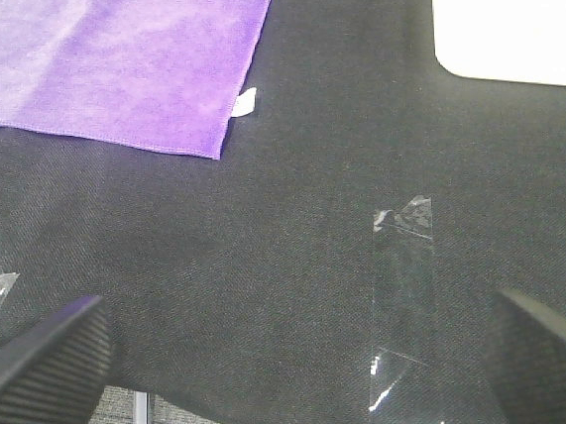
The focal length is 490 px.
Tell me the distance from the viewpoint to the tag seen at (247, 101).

47.2 cm

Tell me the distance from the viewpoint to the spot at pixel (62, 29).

52.0 cm

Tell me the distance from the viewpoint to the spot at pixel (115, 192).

41.7 cm

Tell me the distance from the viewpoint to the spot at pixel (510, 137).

44.5 cm

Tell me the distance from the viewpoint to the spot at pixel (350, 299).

36.6 cm

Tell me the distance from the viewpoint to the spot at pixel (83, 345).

10.8 cm

